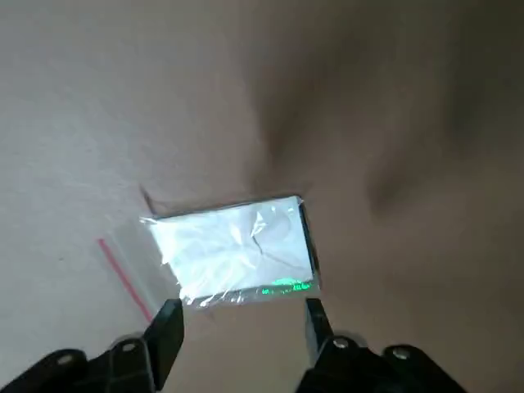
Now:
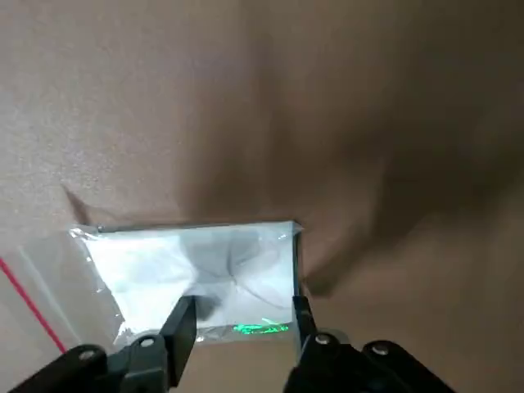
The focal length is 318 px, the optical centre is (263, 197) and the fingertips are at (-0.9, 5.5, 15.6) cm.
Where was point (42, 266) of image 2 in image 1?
[125, 246]
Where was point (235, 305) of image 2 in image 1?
[262, 270]
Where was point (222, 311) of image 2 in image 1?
[252, 275]
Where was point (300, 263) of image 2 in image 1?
[309, 229]
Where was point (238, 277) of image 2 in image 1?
[263, 245]
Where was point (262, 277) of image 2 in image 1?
[281, 243]
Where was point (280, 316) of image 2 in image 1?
[300, 275]
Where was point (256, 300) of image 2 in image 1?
[279, 264]
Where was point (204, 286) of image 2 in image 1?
[237, 255]
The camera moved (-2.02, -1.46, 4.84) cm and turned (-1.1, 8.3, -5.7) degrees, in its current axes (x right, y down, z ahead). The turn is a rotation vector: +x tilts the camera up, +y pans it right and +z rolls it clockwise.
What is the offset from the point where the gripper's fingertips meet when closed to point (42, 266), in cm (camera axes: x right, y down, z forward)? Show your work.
Same point in image 1: (125, 246)
Lens distortion: small
Without the rotation = (125, 246) rotated by (1.1, -8.3, 5.7) degrees = (62, 226)
Shift in y = 226 − 266 = -40 px
Pixels from centre = 226 − 197 = 29 px
Depth = (focal length × move down − pixels from centre × move ahead) ÷ shift = (318 × (-1.46) − 29 × 4.84) ÷ (-40) = (-464.28 − 140.36) ÷ (-40) = -604.64 ÷ (-40) = 15.1 cm
Right of the camera = (x − centre x) × depth ÷ focal length = (42 − 263) × 15.1 ÷ 318 = -10.5 cm
Down from the camera = (y − centre y) × depth ÷ focal length = (266 − 197) × 15.1 ÷ 318 = 3.3 cm
From the fingertips = (right, down, depth) − fingertips = (-10.5, 3.3, 15.1) − (-0.9, 5.5, 15.6) = (-9.6, -2.2, -0.5) cm
If I closed now, would that point be between the fingertips? no
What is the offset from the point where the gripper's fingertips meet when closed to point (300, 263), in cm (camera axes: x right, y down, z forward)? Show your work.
Same point in image 1: (309, 229)
Lens distortion: small
Without the rotation = (309, 229) rotated by (1.1, -8.3, 5.7) degrees = (260, 225)
Shift in x = 260 − 300 = -40 px
Pixels from centre = 260 − 263 = -3 px
Depth = (focal length × move right − pixels from centre × move ahead) ÷ shift = (318 × (-2.02) − (-3) × 4.84) ÷ (-40) = (-642.36 − (-14.52)) ÷ (-40) = -627.84 ÷ (-40) = 15.7 cm
Right of the camera = (x − centre x) × depth ÷ focal length = (300 − 263) × 15.7 ÷ 318 = 1.8 cm
Down from the camera = (y − centre y) × depth ÷ focal length = (263 − 197) × 15.7 ÷ 318 = 3.3 cm
From the fingertips = (right, down, depth) − fingertips = (1.8, 3.3, 15.7) − (-0.9, 5.5, 15.6) = (2.7, -2.2, 0.1) cm
If I closed now, would that point be between the fingertips? no
